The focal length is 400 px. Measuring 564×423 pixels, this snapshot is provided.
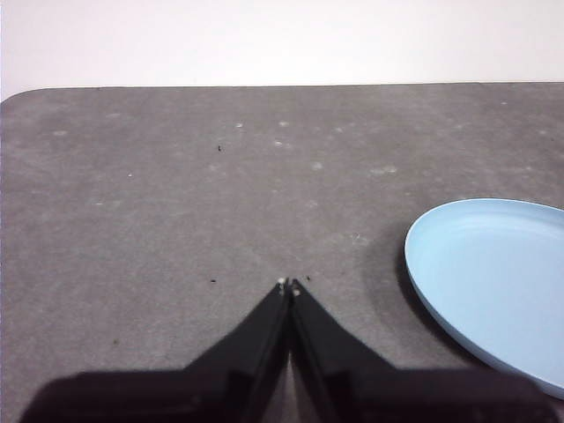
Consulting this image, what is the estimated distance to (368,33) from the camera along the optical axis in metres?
0.75

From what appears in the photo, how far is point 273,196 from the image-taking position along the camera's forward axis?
0.42 meters

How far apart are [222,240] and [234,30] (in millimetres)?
502

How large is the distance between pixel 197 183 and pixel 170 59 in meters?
0.40

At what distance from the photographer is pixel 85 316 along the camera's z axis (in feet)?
0.90

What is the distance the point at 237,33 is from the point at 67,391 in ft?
2.45

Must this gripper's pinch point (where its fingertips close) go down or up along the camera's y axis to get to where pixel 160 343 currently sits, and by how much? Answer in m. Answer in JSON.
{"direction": "down", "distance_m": 0.057}

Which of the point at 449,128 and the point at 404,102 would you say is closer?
the point at 449,128

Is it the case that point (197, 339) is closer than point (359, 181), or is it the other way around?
point (197, 339)

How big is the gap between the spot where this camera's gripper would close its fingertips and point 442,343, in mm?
175

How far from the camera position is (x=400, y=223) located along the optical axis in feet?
1.25

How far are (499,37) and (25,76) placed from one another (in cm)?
88.1

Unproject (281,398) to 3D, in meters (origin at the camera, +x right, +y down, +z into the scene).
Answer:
(-0.002, 0.052, 0.111)

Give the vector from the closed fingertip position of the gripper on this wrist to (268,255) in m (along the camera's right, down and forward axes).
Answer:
(-0.017, 0.009, 0.203)

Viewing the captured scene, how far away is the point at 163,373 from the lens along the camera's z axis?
0.187 feet

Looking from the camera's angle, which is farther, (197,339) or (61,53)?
(61,53)

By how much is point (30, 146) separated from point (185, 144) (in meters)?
0.19

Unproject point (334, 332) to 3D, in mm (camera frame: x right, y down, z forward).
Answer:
(11, 28, 93)

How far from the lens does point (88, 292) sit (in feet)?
0.96

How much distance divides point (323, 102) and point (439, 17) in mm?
284

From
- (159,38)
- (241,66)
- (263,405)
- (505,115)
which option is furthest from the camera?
(241,66)

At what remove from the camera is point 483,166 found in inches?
19.37

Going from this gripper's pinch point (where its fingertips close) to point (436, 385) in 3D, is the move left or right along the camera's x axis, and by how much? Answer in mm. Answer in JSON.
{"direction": "right", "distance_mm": 20}

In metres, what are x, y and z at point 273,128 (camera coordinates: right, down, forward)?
(-0.022, -0.123, 0.584)

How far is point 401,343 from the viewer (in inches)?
10.34

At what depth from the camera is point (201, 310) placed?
0.923 feet

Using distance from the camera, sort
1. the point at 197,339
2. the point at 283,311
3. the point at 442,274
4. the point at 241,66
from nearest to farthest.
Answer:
the point at 283,311, the point at 197,339, the point at 442,274, the point at 241,66
